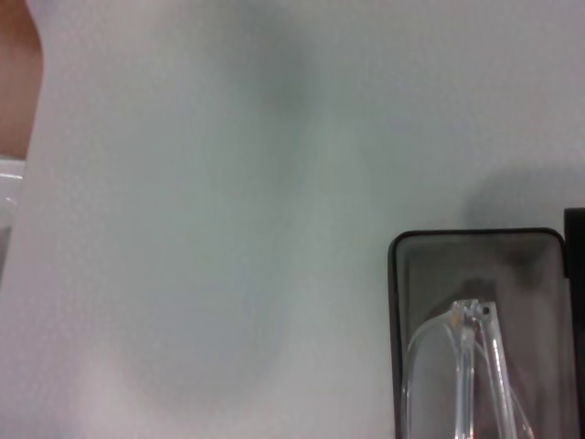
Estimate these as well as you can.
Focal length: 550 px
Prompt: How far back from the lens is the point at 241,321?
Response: 23.1 cm

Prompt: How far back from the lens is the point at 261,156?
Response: 23.8 cm

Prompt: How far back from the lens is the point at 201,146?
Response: 23.8 cm

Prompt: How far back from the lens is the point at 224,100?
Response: 24.0 cm

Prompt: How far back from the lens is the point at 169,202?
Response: 23.6 cm

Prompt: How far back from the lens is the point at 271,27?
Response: 24.4 cm

